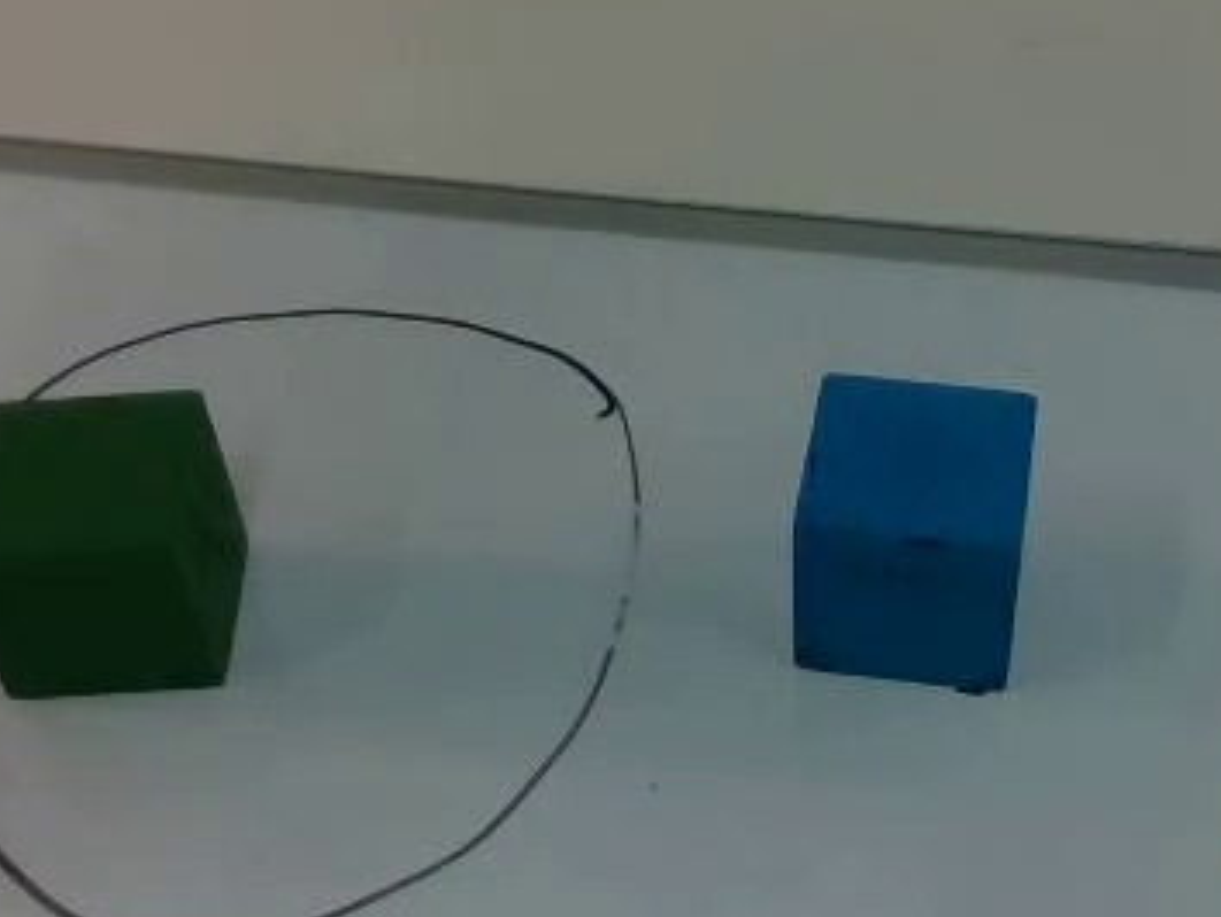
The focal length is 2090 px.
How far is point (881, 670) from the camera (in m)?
0.475
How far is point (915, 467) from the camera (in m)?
0.449
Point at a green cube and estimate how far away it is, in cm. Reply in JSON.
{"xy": [94, 546], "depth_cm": 44.6}
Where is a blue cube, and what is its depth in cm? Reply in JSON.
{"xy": [922, 463], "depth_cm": 45.0}
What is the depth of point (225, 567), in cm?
48.8
